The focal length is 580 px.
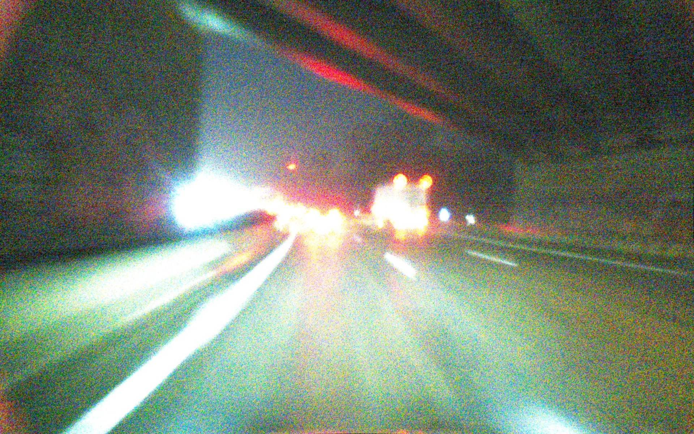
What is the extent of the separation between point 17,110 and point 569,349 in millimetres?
6709

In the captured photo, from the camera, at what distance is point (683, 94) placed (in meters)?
23.5

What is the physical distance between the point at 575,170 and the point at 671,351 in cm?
2793

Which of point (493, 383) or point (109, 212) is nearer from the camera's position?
point (493, 383)

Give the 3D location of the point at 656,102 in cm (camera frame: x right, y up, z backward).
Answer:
(1308, 456, -2511)

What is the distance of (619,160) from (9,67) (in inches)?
1077

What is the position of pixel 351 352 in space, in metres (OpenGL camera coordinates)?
(-0.02, -1.46, -6.42)

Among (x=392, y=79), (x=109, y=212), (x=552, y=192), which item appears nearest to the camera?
(x=109, y=212)

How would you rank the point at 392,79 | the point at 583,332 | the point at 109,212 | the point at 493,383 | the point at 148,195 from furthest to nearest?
the point at 392,79, the point at 148,195, the point at 109,212, the point at 583,332, the point at 493,383

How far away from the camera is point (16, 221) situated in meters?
6.59

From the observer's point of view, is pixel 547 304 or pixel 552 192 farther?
pixel 552 192

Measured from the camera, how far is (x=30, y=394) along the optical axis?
16.2ft

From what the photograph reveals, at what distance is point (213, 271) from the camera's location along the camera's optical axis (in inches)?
551

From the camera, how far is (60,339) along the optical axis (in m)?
6.06

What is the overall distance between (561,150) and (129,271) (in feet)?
100

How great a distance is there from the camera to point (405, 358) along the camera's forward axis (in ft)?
19.9

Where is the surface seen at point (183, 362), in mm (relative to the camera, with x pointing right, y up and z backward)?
(-1743, -1463, -6012)

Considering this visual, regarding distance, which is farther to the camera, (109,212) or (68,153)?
(109,212)

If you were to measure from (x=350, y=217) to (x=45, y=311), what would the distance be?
94.3 ft

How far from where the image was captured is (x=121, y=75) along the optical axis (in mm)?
9443

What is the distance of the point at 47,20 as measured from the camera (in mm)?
6977

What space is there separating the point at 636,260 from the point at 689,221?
18.1 ft

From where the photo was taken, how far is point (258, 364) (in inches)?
231
